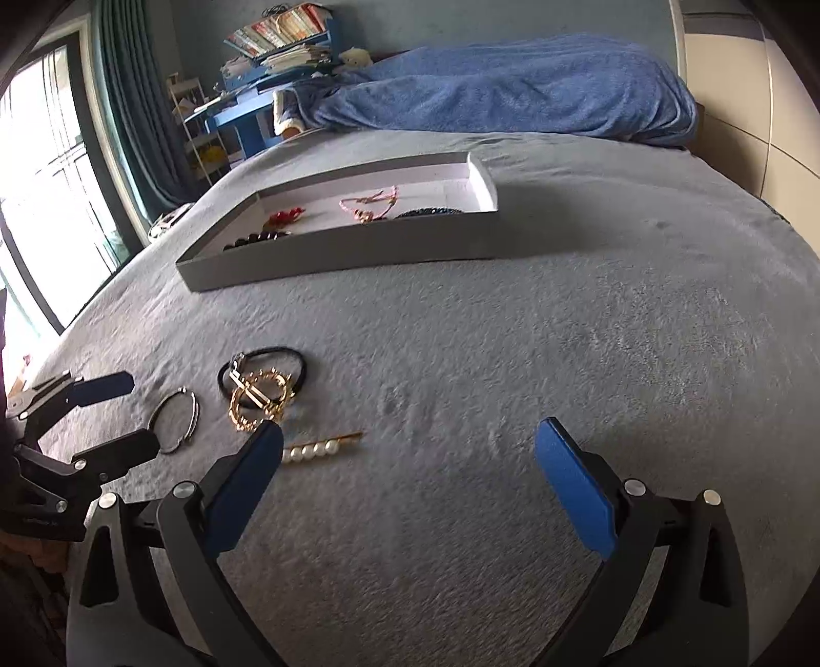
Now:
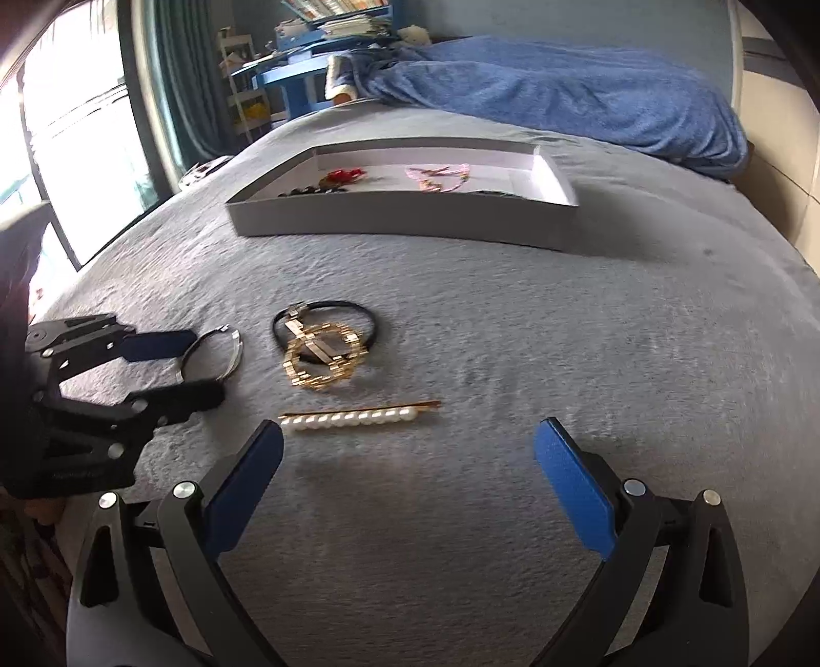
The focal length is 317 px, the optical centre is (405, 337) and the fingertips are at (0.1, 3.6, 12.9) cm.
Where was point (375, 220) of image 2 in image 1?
[311, 259]
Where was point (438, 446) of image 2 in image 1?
[360, 475]
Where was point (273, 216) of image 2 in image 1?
[220, 269]
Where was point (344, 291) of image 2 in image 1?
[279, 336]
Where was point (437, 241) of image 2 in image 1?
[367, 271]
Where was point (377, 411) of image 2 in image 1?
[306, 447]
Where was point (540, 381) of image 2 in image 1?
[462, 399]
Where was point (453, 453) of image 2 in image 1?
[374, 481]
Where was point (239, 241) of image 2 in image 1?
[193, 297]
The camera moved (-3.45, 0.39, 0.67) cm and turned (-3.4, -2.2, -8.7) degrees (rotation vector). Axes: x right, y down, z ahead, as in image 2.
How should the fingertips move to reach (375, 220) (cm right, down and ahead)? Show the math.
Match in image 1: (311, 259)
Lens distortion: too large to triangulate
Depth ≈ 22.2 cm
Right of the camera ≈ -2.2 cm
Down from the camera ≈ -8.6 cm
From the fingertips = (right, down, depth) - fingertips = (-2.2, -8.6, 22.2) - (0.1, 3.6, 12.9) = (-2.3, -12.2, 9.3) cm
If I closed now, would that point be between the fingertips? no
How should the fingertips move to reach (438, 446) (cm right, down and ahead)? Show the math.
Match in image 1: (360, 475)
Lens distortion: too large to triangulate
Depth ≈ 11.7 cm
Right of the camera ≈ 1.3 cm
Down from the camera ≈ 4.2 cm
From the fingertips = (right, down, depth) - fingertips = (1.3, 4.2, 11.7) - (0.1, 3.6, 12.9) = (1.2, 0.6, -1.2) cm
If I closed now, would that point be between the fingertips? yes
